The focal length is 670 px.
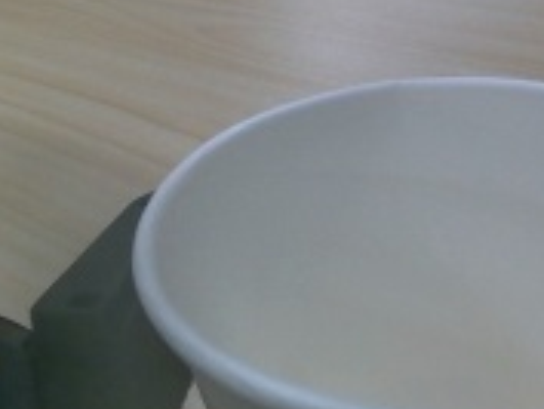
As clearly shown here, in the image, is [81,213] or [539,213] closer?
[539,213]

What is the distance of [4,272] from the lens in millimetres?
200

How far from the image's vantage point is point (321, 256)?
9.7cm

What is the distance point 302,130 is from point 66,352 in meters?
0.042

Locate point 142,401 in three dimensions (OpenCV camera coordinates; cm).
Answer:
(-1.4, 2.1, 7.6)

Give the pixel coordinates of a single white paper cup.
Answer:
(462, 324)

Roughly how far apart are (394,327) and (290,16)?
189 millimetres

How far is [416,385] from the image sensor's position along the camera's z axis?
3.76 inches

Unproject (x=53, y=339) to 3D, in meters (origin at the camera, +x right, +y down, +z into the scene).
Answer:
(-0.022, 0.014, 0.073)

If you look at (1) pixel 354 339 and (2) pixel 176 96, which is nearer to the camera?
(1) pixel 354 339

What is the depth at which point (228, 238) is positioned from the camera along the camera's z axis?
9.0cm

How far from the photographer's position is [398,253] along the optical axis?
0.318ft

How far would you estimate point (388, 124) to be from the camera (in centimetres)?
9.4

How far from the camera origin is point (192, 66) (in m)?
0.251

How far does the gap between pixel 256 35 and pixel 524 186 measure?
0.183 metres

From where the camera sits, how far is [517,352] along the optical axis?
9.2cm

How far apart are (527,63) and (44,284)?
0.165 metres
